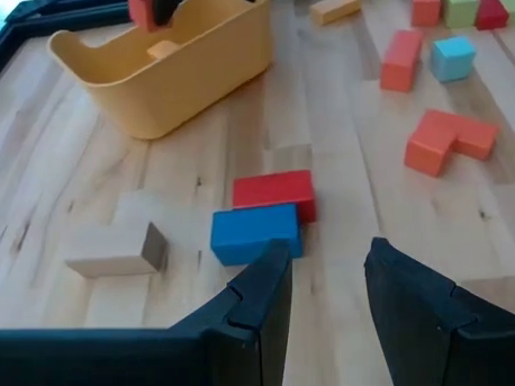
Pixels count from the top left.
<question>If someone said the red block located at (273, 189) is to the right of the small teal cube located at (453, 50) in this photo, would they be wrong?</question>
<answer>yes</answer>
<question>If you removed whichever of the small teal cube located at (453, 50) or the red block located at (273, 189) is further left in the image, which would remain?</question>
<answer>the small teal cube</answer>
